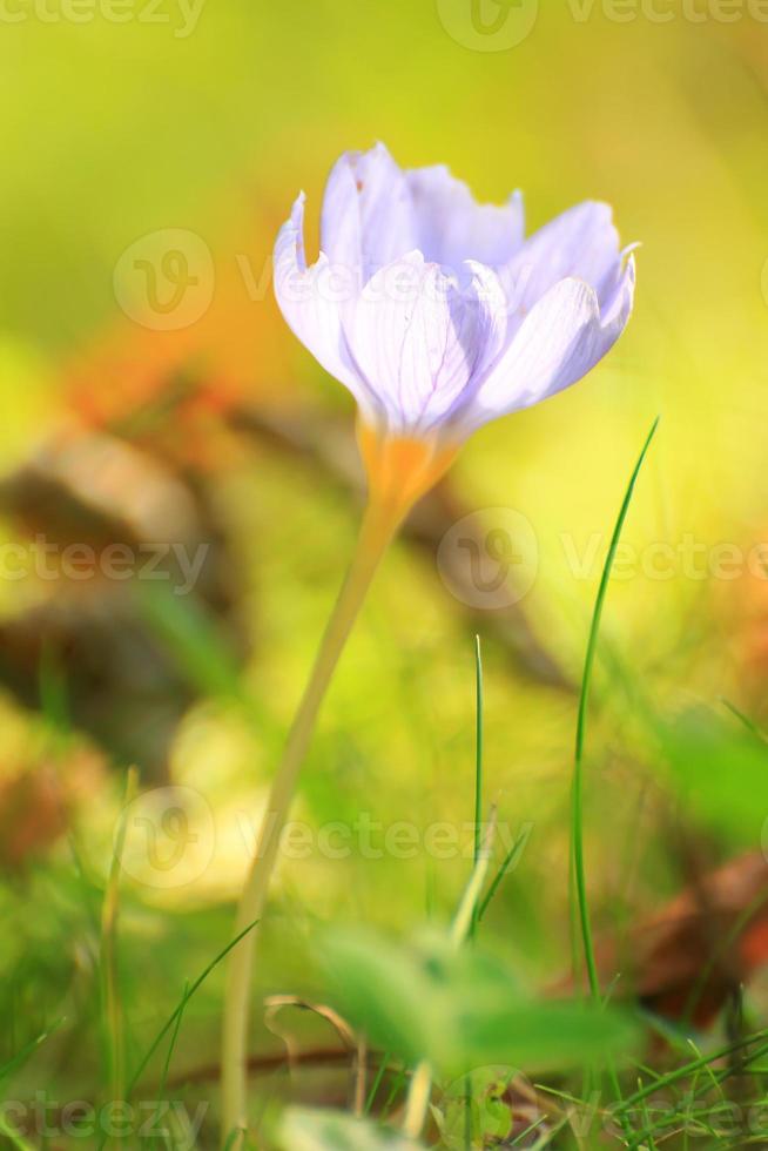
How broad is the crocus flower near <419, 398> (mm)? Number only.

37

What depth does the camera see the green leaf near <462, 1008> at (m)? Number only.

0.185

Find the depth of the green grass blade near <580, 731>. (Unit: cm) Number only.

25.1

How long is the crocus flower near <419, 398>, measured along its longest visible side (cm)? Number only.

13.0

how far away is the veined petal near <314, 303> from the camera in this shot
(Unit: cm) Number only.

23.5

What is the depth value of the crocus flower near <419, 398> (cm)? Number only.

24.6

